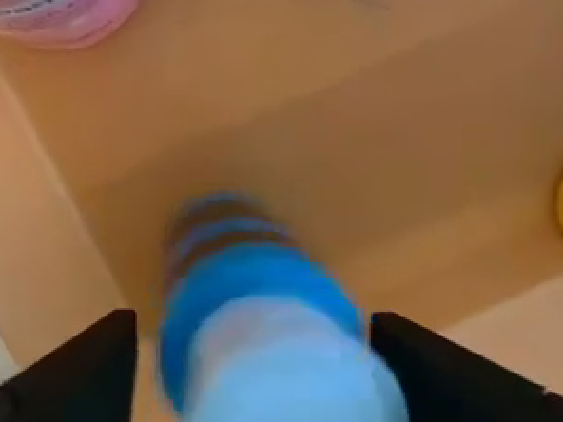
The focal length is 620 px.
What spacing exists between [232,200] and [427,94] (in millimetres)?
60

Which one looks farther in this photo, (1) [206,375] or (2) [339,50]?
(2) [339,50]

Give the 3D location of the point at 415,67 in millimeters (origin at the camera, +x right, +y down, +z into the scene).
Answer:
(35, -39, 174)

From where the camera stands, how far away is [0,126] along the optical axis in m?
0.16

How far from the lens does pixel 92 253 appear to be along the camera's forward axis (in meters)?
0.17

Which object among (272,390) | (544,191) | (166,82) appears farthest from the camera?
(544,191)

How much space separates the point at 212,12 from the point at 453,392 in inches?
4.66

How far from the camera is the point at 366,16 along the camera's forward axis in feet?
0.55

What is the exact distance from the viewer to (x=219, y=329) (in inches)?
3.17

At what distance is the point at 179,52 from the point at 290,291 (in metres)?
0.09

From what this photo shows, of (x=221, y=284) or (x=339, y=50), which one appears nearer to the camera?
(x=221, y=284)

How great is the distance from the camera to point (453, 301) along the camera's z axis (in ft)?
0.61

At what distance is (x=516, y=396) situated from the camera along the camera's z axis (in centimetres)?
7.7

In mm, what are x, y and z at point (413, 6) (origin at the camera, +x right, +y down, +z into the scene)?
(34, -54, 171)

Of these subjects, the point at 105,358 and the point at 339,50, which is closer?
the point at 105,358

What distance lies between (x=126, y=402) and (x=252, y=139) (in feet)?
0.31

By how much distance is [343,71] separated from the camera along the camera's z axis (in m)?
0.17

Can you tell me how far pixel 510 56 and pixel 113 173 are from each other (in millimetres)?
112

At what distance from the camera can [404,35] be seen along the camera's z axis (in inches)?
6.76

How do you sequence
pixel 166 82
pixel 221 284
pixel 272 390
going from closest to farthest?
pixel 272 390, pixel 221 284, pixel 166 82

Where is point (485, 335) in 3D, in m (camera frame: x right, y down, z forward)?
(0.059, 0.037, 0.191)

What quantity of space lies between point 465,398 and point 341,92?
0.11m

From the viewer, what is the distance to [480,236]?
0.18 meters
